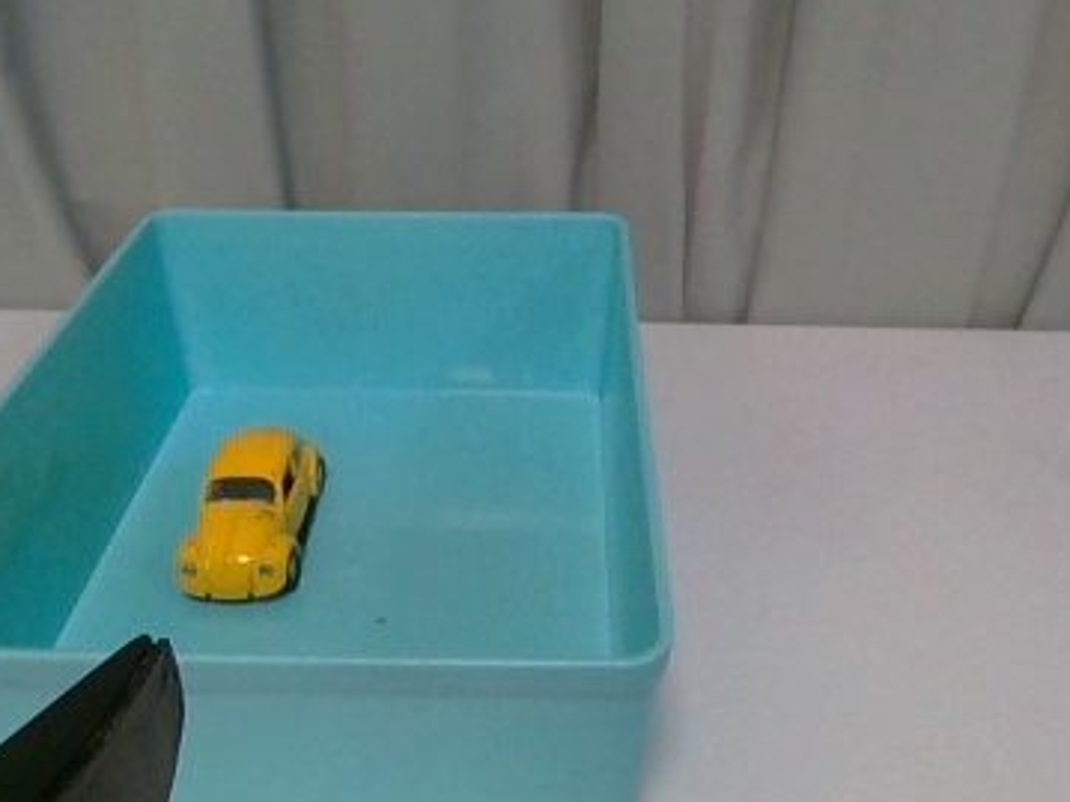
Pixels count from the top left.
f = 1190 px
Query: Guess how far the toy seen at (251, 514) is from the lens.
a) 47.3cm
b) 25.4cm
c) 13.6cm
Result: a
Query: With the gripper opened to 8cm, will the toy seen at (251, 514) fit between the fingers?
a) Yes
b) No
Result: a
